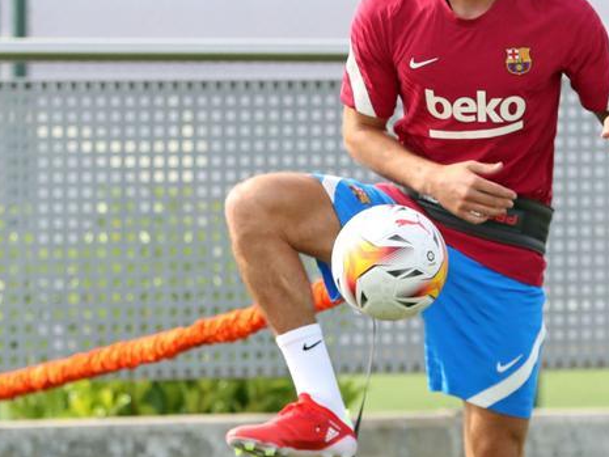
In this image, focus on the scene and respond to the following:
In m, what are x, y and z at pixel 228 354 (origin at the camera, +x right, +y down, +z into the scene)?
(-0.34, 0.57, 17.48)

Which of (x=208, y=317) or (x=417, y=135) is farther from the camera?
(x=208, y=317)

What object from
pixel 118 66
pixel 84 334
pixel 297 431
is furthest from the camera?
pixel 118 66

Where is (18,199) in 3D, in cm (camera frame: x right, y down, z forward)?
(-128, -13, 1751)

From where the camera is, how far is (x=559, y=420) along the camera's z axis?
56.2 ft

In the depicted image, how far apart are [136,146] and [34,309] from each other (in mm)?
886

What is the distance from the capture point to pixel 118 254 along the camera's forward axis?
57.5 ft

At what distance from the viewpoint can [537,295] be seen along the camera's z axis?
12.0 metres

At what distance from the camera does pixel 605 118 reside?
37.8 feet

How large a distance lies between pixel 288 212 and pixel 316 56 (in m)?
5.96

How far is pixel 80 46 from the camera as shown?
16.8 meters

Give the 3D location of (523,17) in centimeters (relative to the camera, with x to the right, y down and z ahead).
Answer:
(65, -62, 1145)

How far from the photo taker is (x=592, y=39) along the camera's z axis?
11.6 m

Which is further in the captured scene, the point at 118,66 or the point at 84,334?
the point at 118,66

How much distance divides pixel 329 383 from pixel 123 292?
6560 millimetres

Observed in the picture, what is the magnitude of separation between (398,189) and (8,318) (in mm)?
5844

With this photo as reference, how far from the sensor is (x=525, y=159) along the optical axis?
38.5ft

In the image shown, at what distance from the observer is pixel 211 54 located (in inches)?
672

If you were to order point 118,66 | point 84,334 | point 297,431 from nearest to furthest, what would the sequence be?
1. point 297,431
2. point 84,334
3. point 118,66

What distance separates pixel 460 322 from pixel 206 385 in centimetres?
662

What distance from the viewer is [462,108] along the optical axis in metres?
11.5

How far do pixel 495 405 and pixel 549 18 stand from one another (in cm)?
122

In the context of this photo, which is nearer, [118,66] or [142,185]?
[142,185]
